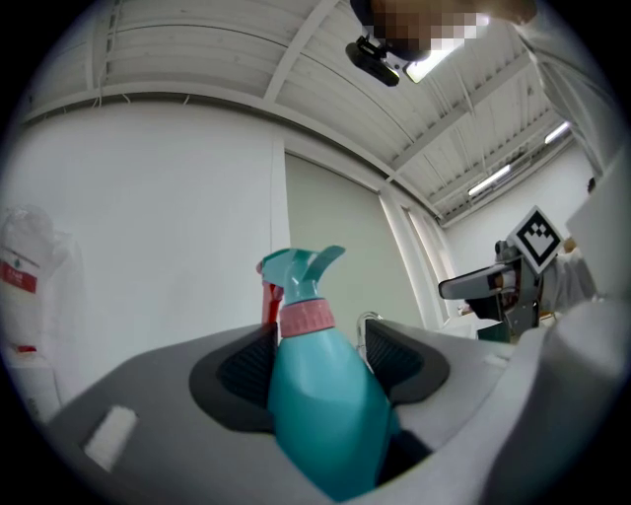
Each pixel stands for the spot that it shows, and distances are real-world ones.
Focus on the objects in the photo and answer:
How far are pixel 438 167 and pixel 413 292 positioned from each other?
2251mm

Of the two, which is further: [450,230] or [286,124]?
[450,230]

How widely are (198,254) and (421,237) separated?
2.85m

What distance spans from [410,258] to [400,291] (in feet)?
1.45

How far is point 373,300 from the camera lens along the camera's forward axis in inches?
41.16

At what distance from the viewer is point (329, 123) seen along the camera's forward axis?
52.23 inches

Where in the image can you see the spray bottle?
[320, 395]

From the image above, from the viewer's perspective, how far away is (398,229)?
1.67 meters

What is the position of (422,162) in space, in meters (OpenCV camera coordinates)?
(1.681, -1.422, 1.879)

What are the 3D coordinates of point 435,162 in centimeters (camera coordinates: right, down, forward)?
(196.5, -148.2, 187.5)

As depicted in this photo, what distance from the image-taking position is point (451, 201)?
277.4 cm

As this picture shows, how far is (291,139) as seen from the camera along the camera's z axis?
1.20m

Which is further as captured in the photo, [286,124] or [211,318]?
[286,124]

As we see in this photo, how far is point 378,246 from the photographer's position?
54.93 inches

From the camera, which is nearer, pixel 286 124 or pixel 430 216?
pixel 286 124

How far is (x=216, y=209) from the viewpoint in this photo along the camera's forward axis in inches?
22.27

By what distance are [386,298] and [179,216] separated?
142.0 centimetres

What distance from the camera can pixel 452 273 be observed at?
2.11m
